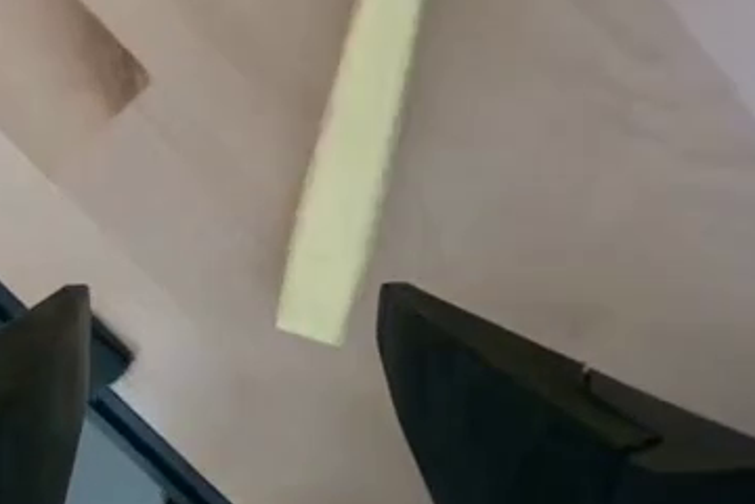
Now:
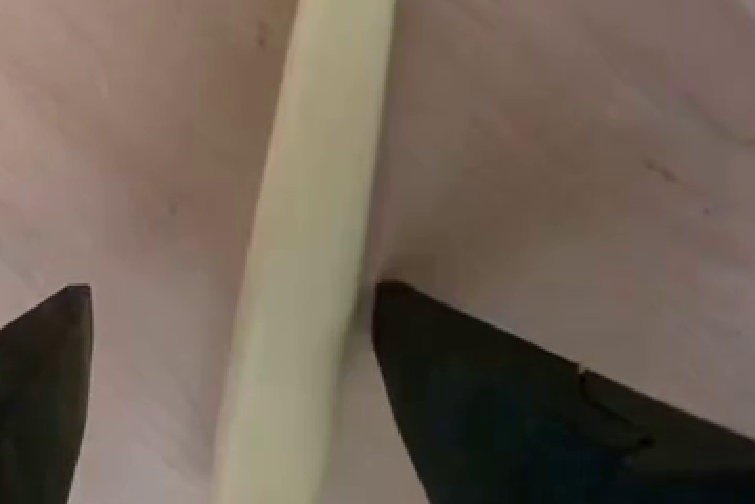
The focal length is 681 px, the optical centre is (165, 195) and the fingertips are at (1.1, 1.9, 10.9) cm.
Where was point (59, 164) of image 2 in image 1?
[200, 59]
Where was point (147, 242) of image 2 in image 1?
[251, 120]
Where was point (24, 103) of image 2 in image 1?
[183, 17]
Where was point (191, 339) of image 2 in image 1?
[272, 183]
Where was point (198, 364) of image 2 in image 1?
[276, 205]
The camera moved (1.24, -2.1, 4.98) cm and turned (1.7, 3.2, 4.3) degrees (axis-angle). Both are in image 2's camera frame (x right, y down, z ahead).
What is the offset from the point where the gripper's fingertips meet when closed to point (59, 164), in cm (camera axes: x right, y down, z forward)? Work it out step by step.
Match in image 1: (200, 59)
Lens distortion: small
Corrected for the turn = (200, 59) rotated by (-1.7, -3.2, -4.3) degrees = (152, 79)
Parallax in x = 152 - 59 = 93 px
Pixels from centre = 152 - 165 = -13 px
Depth = (focal length × move right - pixels from centre × move ahead) / parallax = (681 × 1.24 - (-13) × 4.98) / 93 = (844.44 - (-64.74)) / 93 = 909.18 / 93 = 9.8 cm
Right of the camera = (x - centre x) × depth / focal length = (59 - 165) × 9.8 / 681 = -1.5 cm
Down from the camera = (y - centre y) × depth / focal length = (164 - 195) × 9.8 / 681 = -0.4 cm
Offset = (right, down, depth) - fingertips = (-1.5, -0.4, 9.8) - (1.1, 1.9, 10.9) = (-2.6, -2.3, -1.1) cm
Would the fingertips close on that exact spot? no
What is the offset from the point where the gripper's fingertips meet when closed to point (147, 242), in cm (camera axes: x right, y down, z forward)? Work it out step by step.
Match in image 1: (251, 120)
Lens distortion: small
Corrected for the turn = (251, 120) rotated by (-1.7, -3.2, -4.3) degrees = (207, 136)
Parallax in y = 136 - 242 = -106 px
Pixels from centre = 136 - 195 = -59 px
Depth = (focal length × move down - pixels from centre × move ahead) / parallax = (681 × (-2.1) - (-59) × 4.98) / (-106) = (-1430.1 - (-293.82)) / (-106) = -1136.28 / (-106) = 10.7 cm
Right of the camera = (x - centre x) × depth / focal length = (147 - 165) × 10.7 / 681 = -0.3 cm
Down from the camera = (y - centre y) × depth / focal length = (242 - 195) × 10.7 / 681 = 0.7 cm
Offset = (right, down, depth) - fingertips = (-0.3, 0.7, 10.7) - (1.1, 1.9, 10.9) = (-1.4, -1.2, -0.2) cm
Would the fingertips close on that exact spot? maybe
